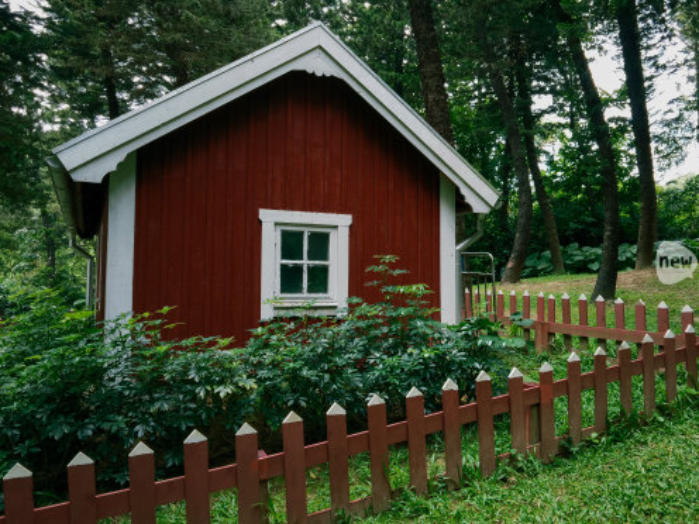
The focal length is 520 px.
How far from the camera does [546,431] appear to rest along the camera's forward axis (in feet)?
12.7

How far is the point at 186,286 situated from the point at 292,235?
1.39 meters

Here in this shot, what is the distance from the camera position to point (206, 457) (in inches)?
113

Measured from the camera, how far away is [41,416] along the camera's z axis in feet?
12.1

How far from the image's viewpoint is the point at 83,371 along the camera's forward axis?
3.88 metres

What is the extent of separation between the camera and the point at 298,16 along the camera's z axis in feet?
67.1

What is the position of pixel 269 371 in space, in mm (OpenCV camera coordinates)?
(-622, 879, 4281)

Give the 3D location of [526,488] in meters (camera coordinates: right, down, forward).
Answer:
(1.23, 1.57, 3.49)

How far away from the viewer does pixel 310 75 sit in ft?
22.4

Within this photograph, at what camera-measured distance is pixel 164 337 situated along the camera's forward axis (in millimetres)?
6091

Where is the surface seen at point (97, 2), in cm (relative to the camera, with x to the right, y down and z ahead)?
(-715, -749, 1586)

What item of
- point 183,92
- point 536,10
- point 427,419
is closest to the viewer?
point 427,419

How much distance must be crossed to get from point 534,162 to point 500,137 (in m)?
4.76

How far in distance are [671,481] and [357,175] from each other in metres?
4.86

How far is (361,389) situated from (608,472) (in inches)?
80.6

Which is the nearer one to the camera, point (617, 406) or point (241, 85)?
point (617, 406)

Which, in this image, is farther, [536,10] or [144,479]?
[536,10]

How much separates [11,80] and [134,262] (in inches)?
468

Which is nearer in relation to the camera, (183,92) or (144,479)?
(144,479)

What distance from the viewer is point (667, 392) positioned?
458 cm

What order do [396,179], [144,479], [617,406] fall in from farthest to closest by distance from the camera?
[396,179] > [617,406] > [144,479]

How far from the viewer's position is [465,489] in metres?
3.54

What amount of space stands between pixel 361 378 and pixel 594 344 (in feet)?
14.4
